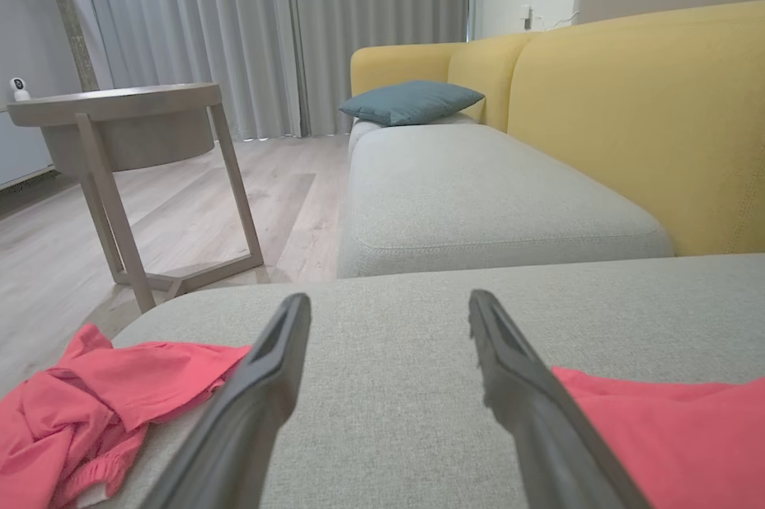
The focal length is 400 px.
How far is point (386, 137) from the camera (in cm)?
134.1
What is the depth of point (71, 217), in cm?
193.2
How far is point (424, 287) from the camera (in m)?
0.455
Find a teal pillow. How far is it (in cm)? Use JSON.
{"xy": [415, 102], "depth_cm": 166.5}
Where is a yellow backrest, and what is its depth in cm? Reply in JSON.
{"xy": [729, 109], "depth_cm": 59.0}
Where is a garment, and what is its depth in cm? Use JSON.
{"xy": [70, 422], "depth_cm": 25.8}
